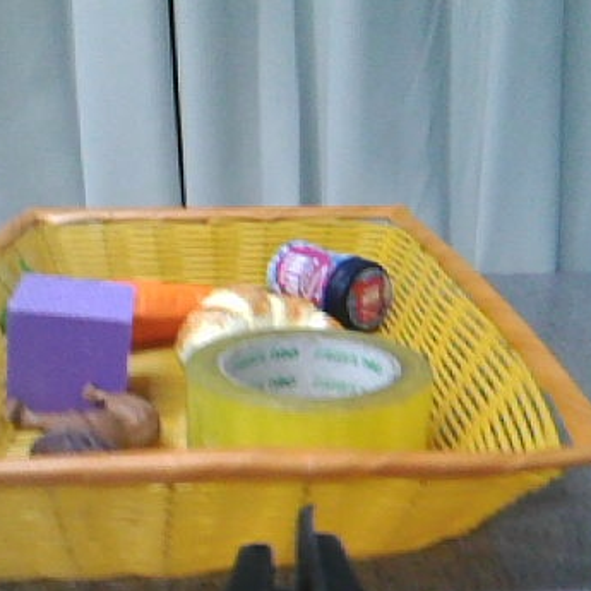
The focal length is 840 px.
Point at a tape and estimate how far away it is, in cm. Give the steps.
Location: (240, 411)
Edge pixels: (187, 386), (430, 391)
Span in the image = √((430 − 187)² + (391 − 386)²) = 243 px
Real span ≈ 10.2 cm
Distance = focal length × real span / span in the image = 840 × 10.2 / 243 = 35.3 cm
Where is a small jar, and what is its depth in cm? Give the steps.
Location: (346, 286)
Edge pixels: (276, 252), (388, 308)
Span in the image = √((388 − 276)² + (308 − 252)²) = 125 px
Real span ≈ 8.7 cm
Distance = focal length × real span / span in the image = 840 × 8.7 / 125 = 58.5 cm
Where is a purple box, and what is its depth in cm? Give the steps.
Location: (69, 326)
Edge pixels: (6, 339), (129, 348)
Span in the image = √((129 − 6)² + (348 − 339)²) = 123 px
Real span ≈ 6.0 cm
Distance = focal length × real span / span in the image = 840 × 6.0 / 123 = 41.0 cm
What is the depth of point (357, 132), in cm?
71.8
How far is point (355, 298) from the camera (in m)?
0.540
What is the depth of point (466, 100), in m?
0.724
